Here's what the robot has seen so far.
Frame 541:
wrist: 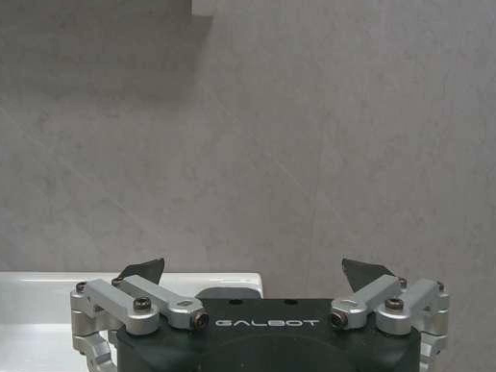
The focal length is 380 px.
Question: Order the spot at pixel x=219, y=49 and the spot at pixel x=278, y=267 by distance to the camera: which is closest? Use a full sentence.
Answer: Between the spot at pixel x=219, y=49 and the spot at pixel x=278, y=267, the one more in the foreground is the spot at pixel x=219, y=49.

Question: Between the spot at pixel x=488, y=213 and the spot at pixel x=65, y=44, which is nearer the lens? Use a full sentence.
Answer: Of the spot at pixel x=65, y=44 and the spot at pixel x=488, y=213, the lower depth value goes to the spot at pixel x=65, y=44.

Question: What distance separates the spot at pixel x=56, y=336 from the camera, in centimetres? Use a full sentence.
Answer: The depth of the spot at pixel x=56, y=336 is 49.4 cm.

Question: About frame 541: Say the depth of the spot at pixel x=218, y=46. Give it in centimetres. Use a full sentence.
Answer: The distance between the lens and the spot at pixel x=218, y=46 is 49.2 cm.

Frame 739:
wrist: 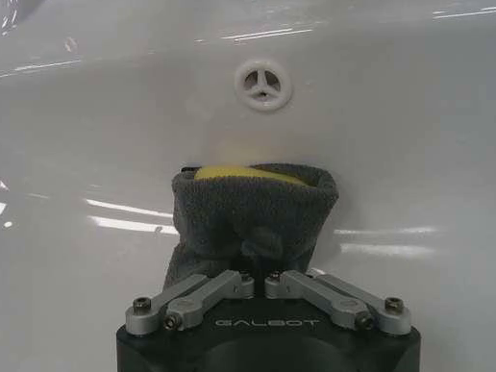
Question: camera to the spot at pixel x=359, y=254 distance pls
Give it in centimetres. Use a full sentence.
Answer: Seen from the camera, the spot at pixel x=359, y=254 lies at a depth of 21.3 cm.

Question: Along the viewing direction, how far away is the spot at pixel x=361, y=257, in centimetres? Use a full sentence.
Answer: Relative to the camera, the spot at pixel x=361, y=257 sits at a depth of 21.3 cm.

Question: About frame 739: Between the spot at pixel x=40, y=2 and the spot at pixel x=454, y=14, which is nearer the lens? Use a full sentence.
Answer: Measured from the camera, the closer of the spot at pixel x=454, y=14 and the spot at pixel x=40, y=2 is the spot at pixel x=454, y=14.

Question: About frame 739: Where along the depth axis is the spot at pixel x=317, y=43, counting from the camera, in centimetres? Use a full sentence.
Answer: Looking through the camera, the spot at pixel x=317, y=43 is about 16.2 cm away.

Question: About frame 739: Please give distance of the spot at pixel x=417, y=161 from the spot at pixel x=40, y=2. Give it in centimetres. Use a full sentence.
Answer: The spot at pixel x=417, y=161 and the spot at pixel x=40, y=2 are 26.5 cm apart.

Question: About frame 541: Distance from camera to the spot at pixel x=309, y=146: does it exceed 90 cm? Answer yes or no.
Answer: no

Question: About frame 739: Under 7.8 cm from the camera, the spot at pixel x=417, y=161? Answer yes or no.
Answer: no

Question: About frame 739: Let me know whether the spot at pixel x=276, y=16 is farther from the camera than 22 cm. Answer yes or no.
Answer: no

